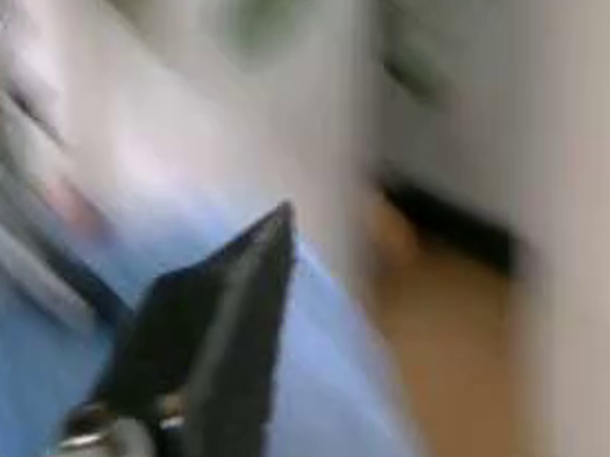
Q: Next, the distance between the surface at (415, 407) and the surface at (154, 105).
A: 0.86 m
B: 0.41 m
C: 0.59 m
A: B
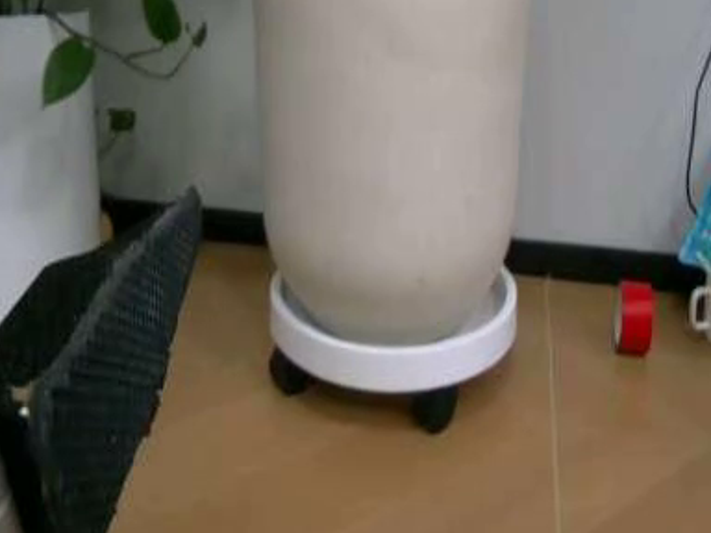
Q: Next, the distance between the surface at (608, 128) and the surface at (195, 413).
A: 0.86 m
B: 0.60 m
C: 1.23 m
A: A
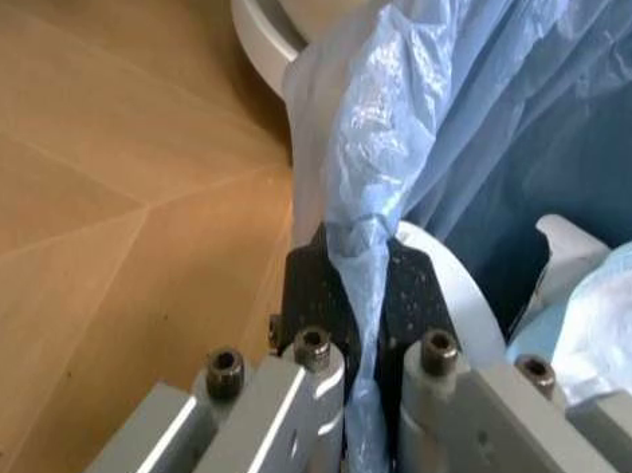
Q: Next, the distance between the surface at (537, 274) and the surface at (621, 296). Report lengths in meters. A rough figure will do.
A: 0.04 m
